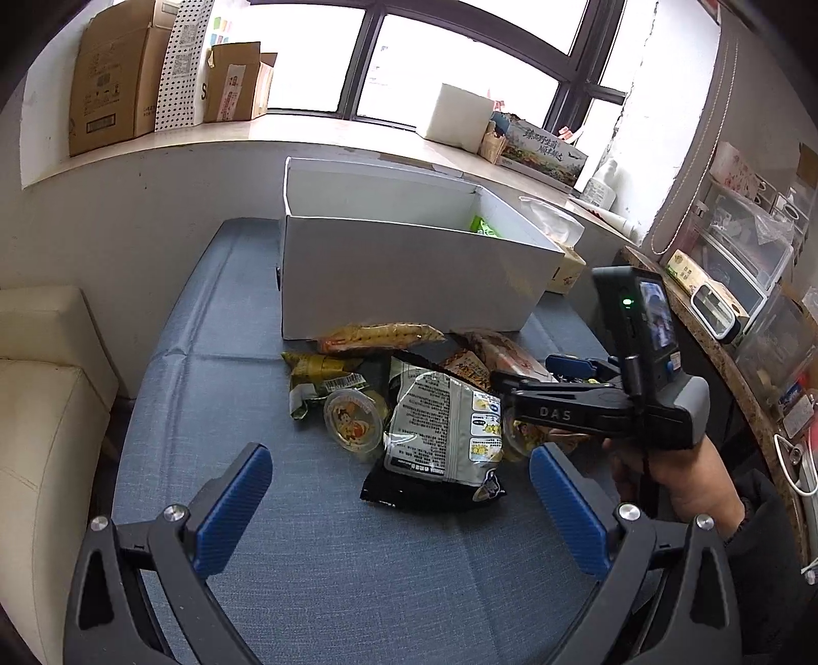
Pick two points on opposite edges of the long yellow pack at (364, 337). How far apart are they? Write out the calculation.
Physical span ≈ 9.4 cm
Edge pixels: (317, 341), (440, 331)
Span in the image = √((440 - 317)² + (341 - 331)²) = 123 px
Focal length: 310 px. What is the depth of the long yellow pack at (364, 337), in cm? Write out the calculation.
Depth = focal length · physical span / span in the image = 310 · 9.4 / 123 = 23.7 cm
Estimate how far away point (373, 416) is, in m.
0.206
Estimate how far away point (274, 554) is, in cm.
15.2
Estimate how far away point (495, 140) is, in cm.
65.4
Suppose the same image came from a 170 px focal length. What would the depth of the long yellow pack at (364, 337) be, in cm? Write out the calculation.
Depth = focal length · physical span / span in the image = 170 · 9.4 / 123 = 13.0 cm
